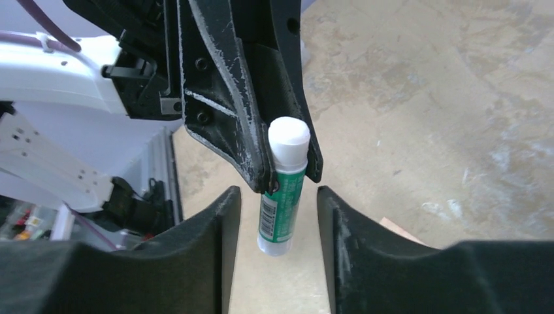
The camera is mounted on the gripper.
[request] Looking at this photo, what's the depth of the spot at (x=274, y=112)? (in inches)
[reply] 5.6 in.
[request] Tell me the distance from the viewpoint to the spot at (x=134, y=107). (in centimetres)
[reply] 27.2 cm.
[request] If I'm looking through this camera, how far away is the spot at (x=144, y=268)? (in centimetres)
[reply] 5.4 cm.
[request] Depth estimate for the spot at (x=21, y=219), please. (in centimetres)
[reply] 132.6 cm.
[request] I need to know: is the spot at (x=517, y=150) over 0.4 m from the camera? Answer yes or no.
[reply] No.
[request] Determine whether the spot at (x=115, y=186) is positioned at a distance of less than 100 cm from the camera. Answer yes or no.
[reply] Yes.
